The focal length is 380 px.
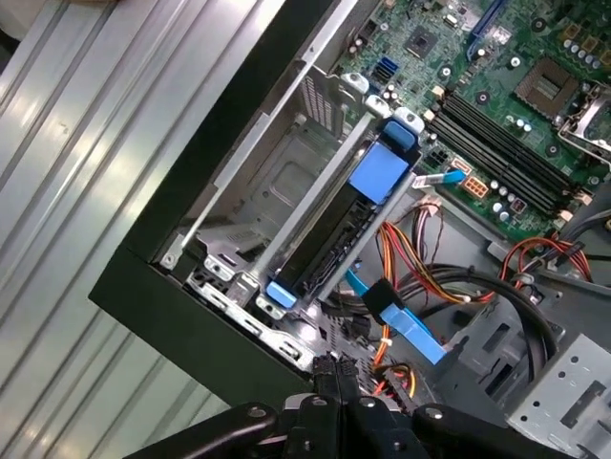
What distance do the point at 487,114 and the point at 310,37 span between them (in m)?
0.21

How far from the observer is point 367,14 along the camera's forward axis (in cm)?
32.0

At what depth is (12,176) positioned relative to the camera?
0.38m

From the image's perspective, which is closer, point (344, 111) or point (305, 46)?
point (305, 46)

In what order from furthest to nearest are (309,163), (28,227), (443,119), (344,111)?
1. (28,227)
2. (309,163)
3. (443,119)
4. (344,111)

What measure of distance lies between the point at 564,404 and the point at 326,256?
0.15m

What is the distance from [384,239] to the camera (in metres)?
0.29

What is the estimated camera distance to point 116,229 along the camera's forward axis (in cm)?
37.7

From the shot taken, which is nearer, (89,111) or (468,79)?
(468,79)

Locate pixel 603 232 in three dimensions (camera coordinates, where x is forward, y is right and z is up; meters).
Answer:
(0.335, 0.268, 0.001)

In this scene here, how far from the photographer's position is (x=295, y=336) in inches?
7.93

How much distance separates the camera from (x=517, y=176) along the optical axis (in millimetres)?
322

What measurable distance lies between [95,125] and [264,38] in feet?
0.87

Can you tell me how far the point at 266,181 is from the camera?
35.7 centimetres

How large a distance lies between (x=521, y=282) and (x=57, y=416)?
47.4 centimetres

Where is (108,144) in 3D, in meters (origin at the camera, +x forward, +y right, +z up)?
(0.370, -0.195, 0.088)

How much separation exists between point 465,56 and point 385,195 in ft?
0.65

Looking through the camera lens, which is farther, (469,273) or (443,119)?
(443,119)

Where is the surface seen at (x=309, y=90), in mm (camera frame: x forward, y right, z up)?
(249, 3, 95)

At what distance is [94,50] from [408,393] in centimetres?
40.5

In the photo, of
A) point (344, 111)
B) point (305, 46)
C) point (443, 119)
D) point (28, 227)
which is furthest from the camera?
point (28, 227)

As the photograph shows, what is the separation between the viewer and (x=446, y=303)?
13.85 inches

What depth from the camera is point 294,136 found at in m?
0.35
